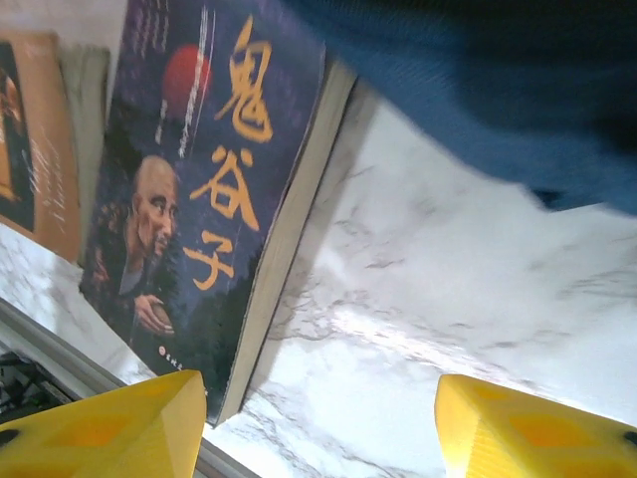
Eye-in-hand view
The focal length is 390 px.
**Guess how far the spot at [381, 416] is from the lens. Answer in cm. A rough figure will do.**
The spot at [381, 416] sits about 17 centimeters away.

**For the spot at [170, 301] and the spot at [415, 251], how much farther from the camera is the first? Answer in cm. A rough figure will do.**
About 6 centimeters.

**Compute the depth of the spot at [319, 411] in camera coordinates. Answer in cm. A rough figure will do.**
It's 19 centimeters away.

**Can you tell me which is farther away, the spot at [241, 294] or the spot at [584, 250]?**
I think the spot at [241, 294].

**What is the distance between the camera and the spot at [425, 410]? Answer in cm. A rough figure will do.**
About 16 centimeters from the camera.

**Estimate the distance that separates the spot at [584, 250] and the spot at [381, 416]. Answer in cm. A rough figure will do.**
Best guess: 10 centimeters.

**Could you work out the distance between the spot at [415, 251] and the spot at [425, 410]? Answer in cm. A rough figure will do.**
Best guess: 7 centimeters.

